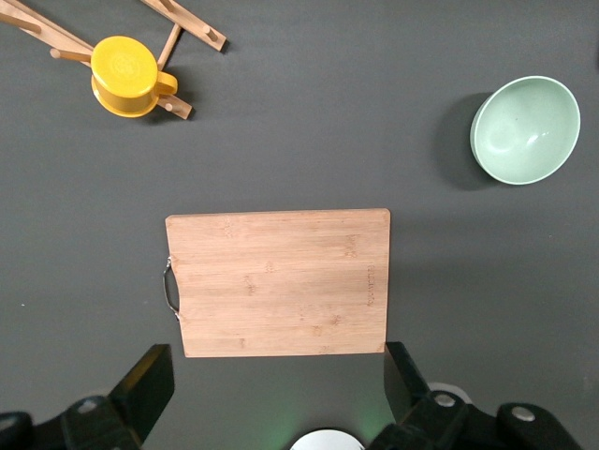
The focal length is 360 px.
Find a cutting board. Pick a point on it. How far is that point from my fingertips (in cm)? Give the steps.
Where the fingertips would meet: at (279, 366), depth: about 16.4 cm
Cutting board: at (277, 281), depth: about 56.1 cm
Forward = object depth - fingertip depth = 56.1 - 16.4 = 39.7 cm
Right of the fingertips: about -2.8 cm
Down from the fingertips: about 1.9 cm
Distance = sqrt(forward^2 + right^2 + down^2) = sqrt(39.7^2 + (-2.8)^2 + 1.9^2) = 39.8 cm
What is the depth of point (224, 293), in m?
0.57
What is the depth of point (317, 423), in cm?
64.3
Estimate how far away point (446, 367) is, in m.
0.61
